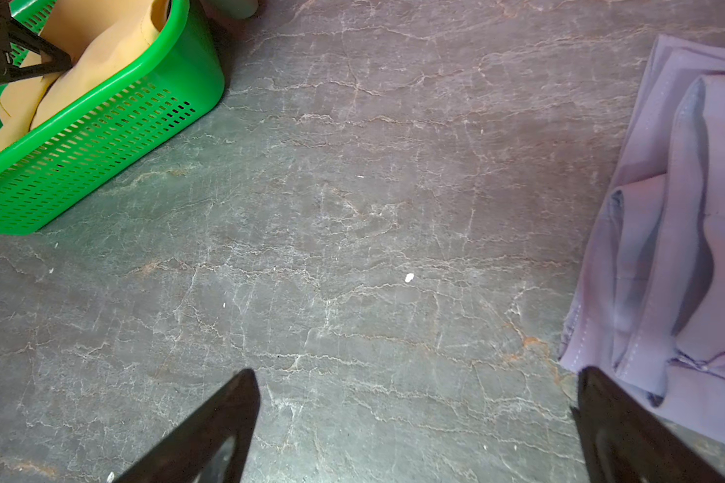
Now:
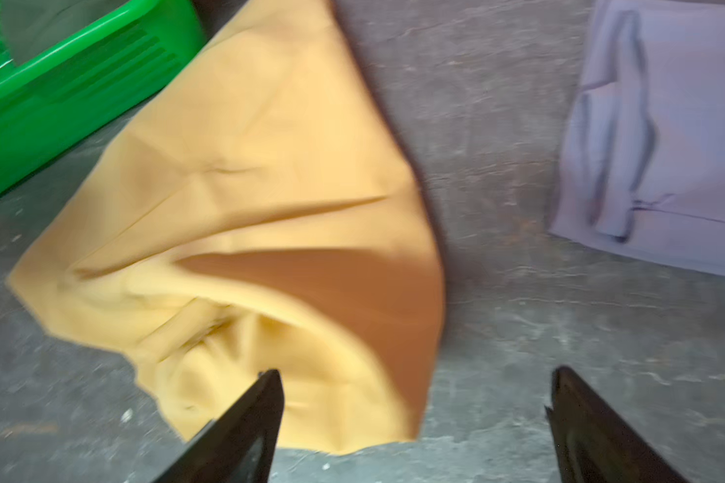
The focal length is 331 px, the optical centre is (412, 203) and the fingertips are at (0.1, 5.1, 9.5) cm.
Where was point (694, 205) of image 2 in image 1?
out of view
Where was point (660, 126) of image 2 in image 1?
[716, 253]
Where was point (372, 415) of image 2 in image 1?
out of view
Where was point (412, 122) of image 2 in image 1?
[414, 191]
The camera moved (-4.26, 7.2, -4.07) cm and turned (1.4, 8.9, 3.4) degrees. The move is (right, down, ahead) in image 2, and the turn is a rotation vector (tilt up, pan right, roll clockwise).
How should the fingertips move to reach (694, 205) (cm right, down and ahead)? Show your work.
Match in image 1: out of view, so can't triangulate
Estimated depth ≈ 22.4 cm
Right of the camera = (x − centre x) × depth ÷ focal length = (694 − 412) × 22.4 ÷ 331 = 19.1 cm
Down from the camera = (y − centre y) × depth ÷ focal length = (205 − 203) × 22.4 ÷ 331 = 0.1 cm
Offset = (right, down, depth) − fingertips = (19.1, 0.1, 22.4) − (0.1, 5.1, 9.5) = (19.0, -5.0, 12.9) cm
Between the fingers? no
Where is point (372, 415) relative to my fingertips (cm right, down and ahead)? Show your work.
Match in image 1: out of view, so can't triangulate
Estimated depth ≈ 16.4 cm
Right of the camera ≈ -2.0 cm
Down from the camera ≈ 9.8 cm
Offset = (right, down, depth) − fingertips = (-2.0, 9.8, 16.4) − (0.1, 5.1, 9.5) = (-2.1, 4.7, 6.9) cm
Between the fingers? no
